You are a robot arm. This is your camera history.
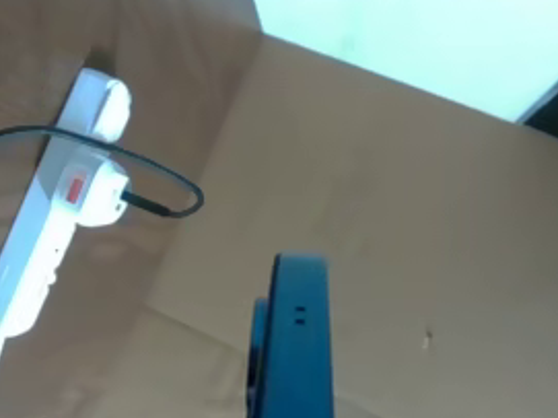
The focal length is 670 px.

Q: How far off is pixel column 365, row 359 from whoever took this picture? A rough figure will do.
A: 84cm
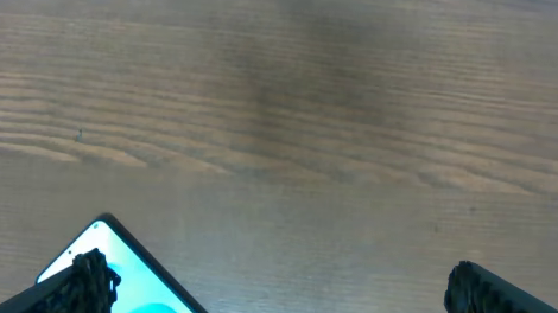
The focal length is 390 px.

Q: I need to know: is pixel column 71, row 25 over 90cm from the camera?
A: No
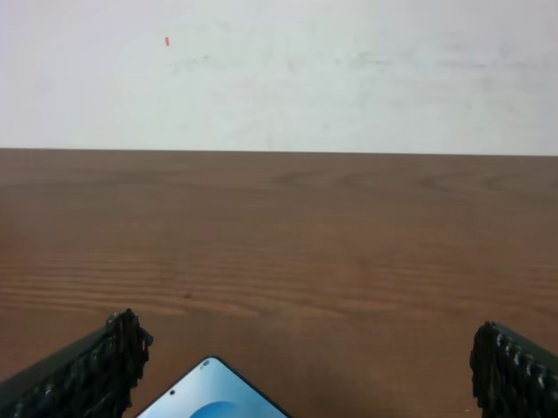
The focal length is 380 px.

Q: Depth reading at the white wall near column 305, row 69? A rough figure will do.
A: 55cm
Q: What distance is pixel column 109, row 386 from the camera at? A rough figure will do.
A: 9cm
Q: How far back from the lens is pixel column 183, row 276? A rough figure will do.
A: 37cm
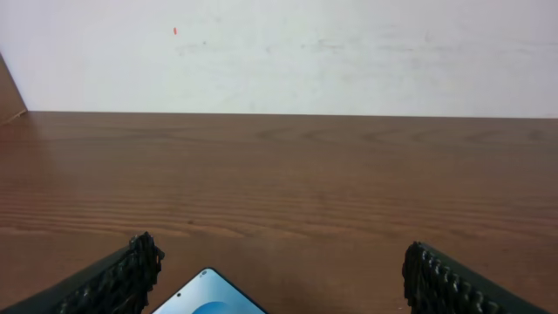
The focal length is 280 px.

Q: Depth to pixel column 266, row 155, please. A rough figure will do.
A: 47cm
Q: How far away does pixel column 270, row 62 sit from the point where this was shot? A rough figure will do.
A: 57cm
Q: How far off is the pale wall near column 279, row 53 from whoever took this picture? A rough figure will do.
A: 56cm
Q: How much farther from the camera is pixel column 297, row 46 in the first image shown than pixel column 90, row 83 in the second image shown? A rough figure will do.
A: 57cm
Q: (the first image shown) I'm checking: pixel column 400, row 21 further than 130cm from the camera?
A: No
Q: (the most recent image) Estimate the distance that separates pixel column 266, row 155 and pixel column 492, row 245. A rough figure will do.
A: 32cm
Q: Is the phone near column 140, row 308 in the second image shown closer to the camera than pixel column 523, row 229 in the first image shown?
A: Yes
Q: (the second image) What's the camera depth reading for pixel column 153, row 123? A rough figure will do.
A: 35cm
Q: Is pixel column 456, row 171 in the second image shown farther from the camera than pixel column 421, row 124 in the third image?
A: No
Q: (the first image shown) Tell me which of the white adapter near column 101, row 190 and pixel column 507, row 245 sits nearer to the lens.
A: The white adapter near column 101, row 190
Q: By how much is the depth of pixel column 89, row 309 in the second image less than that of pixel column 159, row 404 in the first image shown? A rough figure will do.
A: 75cm
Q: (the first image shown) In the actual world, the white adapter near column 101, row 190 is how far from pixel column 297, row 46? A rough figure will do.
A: 53cm
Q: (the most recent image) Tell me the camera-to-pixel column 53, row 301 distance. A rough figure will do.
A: 6cm
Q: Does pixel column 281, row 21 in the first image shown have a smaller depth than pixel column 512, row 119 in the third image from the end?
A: No
